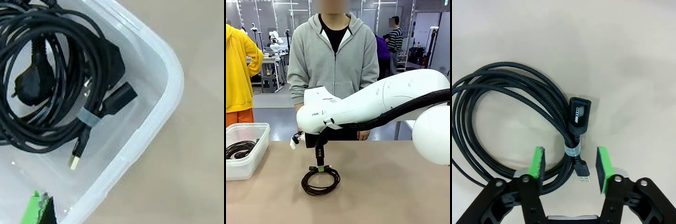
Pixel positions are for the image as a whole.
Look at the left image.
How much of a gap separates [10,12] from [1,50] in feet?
0.164

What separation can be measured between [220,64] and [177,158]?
10.4 centimetres

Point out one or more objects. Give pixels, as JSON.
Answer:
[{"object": "clear plastic bin", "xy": [145, 124]}]

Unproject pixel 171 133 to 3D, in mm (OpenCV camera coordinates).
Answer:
(59, 21, 393)

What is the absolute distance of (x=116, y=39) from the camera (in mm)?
386

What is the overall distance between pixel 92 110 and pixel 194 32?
0.140 meters

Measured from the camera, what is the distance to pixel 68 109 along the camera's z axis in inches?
15.57

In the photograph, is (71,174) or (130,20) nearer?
(130,20)

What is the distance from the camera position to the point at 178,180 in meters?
0.383

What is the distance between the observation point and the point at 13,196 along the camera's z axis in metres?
0.400

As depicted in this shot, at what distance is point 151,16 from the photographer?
0.417 meters

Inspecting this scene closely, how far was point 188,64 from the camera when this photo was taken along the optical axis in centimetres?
39.7

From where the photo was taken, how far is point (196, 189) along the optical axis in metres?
0.377

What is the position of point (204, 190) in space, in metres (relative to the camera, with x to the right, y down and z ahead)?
(0.089, 0.078, 0.375)

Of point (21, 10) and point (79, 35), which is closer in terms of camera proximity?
point (79, 35)

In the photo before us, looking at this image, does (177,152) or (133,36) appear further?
(177,152)

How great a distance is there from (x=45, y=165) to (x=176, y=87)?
197 mm

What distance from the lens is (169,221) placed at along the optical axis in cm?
38.1
